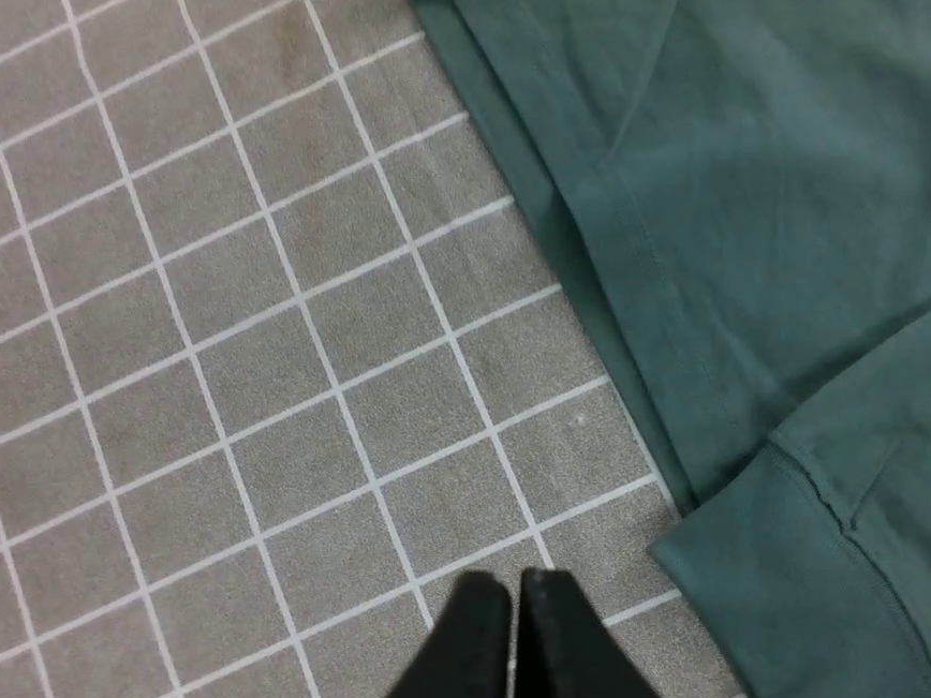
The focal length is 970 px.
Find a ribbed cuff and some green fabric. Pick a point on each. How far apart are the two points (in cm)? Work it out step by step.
Ribbed cuff: pixel (780, 582), depth: about 32.2 cm
Green fabric: pixel (842, 186), depth: about 34.8 cm
Offset across the image: about 14.1 cm
Depth offset = 34.8 - 32.2 = 2.6 cm
Straight-line distance = sqrt(offset across the image^2 + depth offset^2) = sqrt(14.1^2 + 2.6^2) = 14.3 cm
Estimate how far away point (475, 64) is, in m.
0.378
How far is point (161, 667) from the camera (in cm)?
35.6
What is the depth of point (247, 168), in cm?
38.7
